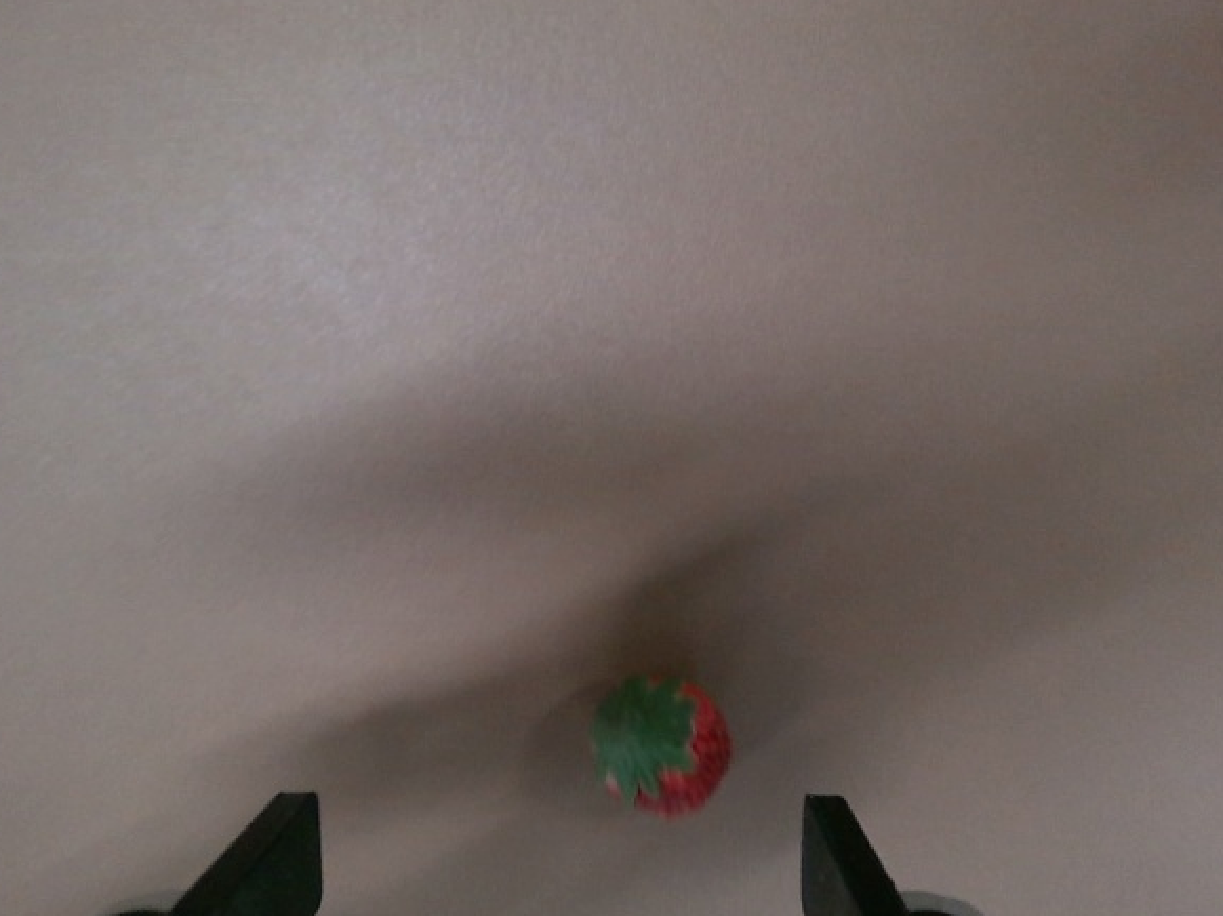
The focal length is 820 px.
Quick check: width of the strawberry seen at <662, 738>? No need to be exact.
The strawberry seen at <662, 738>: about 3cm.
